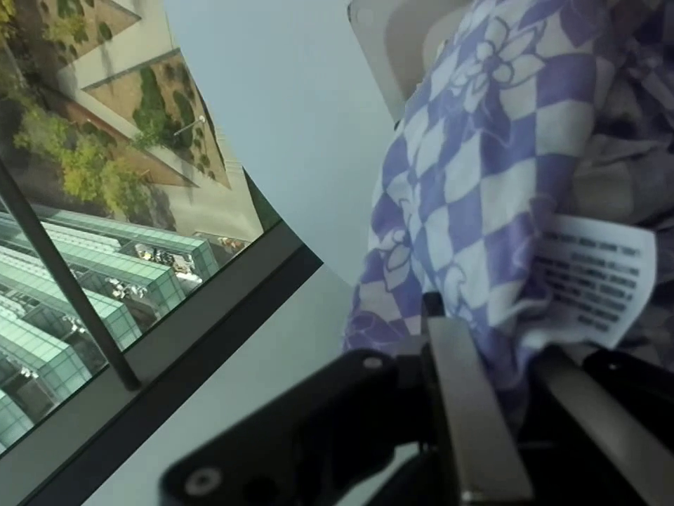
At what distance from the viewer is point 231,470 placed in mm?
85

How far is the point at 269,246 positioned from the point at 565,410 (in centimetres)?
176.3

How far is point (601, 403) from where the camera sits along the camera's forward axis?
0.096m

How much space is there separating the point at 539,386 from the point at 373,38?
31.9cm

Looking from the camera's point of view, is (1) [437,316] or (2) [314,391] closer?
(2) [314,391]

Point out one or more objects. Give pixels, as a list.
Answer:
- garment [472,169]

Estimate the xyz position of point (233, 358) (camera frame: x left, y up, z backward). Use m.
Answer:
(0.284, -0.290, -1.434)

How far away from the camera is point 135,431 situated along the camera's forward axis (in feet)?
4.266

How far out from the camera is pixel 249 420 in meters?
0.098

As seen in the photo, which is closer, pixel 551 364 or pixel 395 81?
pixel 551 364

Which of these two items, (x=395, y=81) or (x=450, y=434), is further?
(x=395, y=81)

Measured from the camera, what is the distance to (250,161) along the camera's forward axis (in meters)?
0.829

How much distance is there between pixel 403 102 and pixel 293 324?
3.819 feet

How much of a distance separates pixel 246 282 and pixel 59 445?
0.669m

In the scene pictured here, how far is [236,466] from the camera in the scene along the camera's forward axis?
0.281 ft

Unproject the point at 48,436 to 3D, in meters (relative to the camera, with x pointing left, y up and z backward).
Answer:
(0.727, -0.462, -1.337)

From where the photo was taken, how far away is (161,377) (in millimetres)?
1428

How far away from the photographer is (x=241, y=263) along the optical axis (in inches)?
70.31
